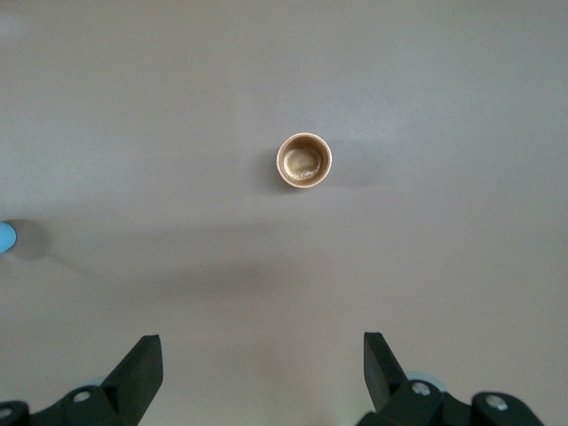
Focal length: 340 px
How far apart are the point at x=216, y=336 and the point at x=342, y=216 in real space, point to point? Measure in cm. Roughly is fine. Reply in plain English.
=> Roughly 34 centimeters in a straight line.
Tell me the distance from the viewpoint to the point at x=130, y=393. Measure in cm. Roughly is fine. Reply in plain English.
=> I'd estimate 12 centimeters.
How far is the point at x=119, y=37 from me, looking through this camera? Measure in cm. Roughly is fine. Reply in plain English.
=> About 61 centimeters from the camera.
